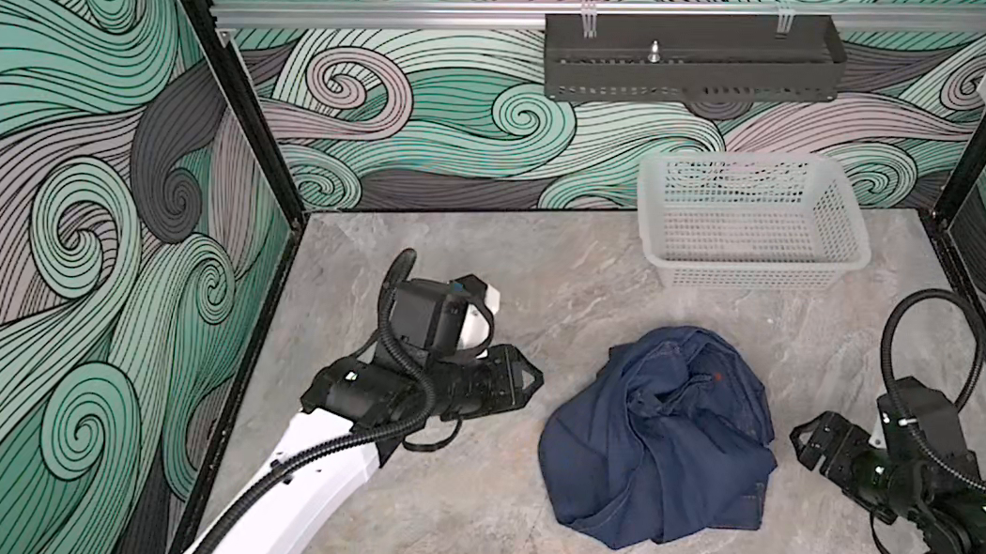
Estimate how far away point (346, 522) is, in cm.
87.8
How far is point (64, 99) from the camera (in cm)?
73.6
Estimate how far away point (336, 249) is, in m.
1.196
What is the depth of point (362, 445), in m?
0.507
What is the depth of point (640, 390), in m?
0.893
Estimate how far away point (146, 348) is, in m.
0.872
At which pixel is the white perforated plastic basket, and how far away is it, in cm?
(709, 219), 123.9 cm
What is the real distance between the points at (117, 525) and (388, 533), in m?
0.311
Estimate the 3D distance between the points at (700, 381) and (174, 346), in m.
0.718
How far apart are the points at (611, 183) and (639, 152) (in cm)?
7.8
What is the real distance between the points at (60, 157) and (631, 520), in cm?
76.3
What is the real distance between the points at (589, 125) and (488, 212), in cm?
25.5
